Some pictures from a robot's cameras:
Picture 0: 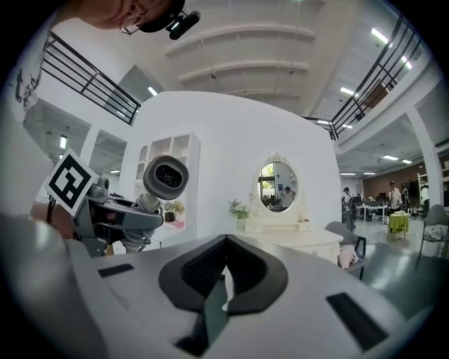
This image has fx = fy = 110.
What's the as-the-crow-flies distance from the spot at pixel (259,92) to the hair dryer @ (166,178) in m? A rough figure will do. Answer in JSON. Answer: {"result_m": 5.5}
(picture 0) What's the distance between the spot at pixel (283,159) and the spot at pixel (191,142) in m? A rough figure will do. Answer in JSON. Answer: {"result_m": 1.1}
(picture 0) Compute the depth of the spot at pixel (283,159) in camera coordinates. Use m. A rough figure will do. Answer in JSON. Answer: {"result_m": 1.1}
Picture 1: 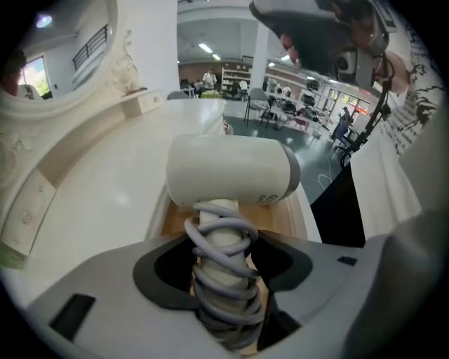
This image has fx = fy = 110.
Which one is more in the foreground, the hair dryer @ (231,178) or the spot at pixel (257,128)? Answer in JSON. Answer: {"result": "hair dryer @ (231,178)"}
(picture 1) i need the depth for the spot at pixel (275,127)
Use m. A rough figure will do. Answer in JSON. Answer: {"result_m": 2.1}
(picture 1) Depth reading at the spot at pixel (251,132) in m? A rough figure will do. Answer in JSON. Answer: {"result_m": 2.0}
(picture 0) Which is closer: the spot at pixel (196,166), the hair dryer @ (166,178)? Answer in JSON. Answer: {"result": "hair dryer @ (166,178)"}
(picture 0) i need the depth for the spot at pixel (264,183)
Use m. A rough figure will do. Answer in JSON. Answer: {"result_m": 1.1}
